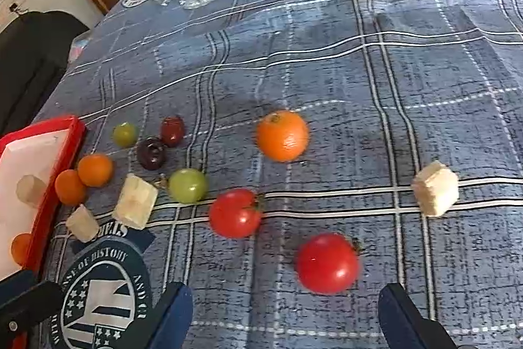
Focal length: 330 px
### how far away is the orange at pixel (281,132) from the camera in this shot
about 21.1 cm

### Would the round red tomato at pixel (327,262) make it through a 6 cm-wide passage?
yes

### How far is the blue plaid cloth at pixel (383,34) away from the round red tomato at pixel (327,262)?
about 21.2 cm

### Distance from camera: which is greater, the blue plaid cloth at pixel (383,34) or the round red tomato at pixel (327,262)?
the blue plaid cloth

